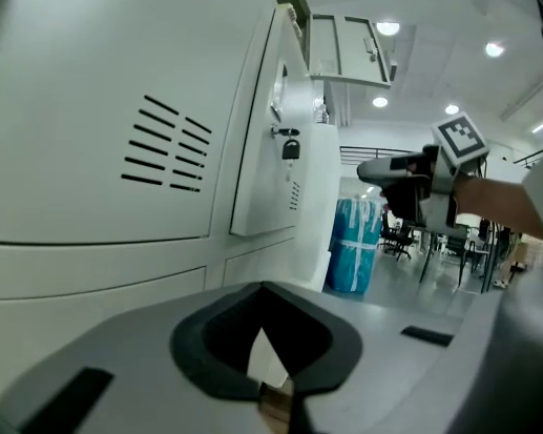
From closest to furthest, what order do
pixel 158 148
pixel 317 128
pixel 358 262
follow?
pixel 158 148, pixel 317 128, pixel 358 262

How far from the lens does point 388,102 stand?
398.5 centimetres

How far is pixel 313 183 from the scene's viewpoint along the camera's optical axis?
18.51 inches

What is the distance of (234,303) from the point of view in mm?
81

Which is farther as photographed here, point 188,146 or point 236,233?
point 236,233

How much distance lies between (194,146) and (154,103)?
0.047 metres

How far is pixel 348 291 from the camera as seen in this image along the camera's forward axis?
4.646 ft

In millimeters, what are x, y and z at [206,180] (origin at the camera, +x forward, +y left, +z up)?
(137, 60, 34)

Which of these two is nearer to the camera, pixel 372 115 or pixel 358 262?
pixel 358 262

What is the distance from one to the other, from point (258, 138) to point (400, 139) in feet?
24.557

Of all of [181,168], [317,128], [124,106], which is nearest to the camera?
[124,106]

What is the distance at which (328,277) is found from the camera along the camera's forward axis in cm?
157.3

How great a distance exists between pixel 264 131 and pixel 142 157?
140 mm

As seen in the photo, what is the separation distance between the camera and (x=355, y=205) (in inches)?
54.35

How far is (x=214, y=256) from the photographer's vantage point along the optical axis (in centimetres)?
16.5

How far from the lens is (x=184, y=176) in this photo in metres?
0.115

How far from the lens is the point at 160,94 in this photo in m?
0.077

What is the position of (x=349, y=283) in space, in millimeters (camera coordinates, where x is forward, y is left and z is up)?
(1404, -744, -637)

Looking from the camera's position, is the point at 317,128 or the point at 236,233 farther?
the point at 317,128

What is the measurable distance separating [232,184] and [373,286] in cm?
206.9

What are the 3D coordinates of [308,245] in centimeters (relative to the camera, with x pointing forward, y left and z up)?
(48.2, -11.3, -8.7)

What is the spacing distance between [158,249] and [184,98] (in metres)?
0.122

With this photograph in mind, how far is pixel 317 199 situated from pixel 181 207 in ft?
1.359
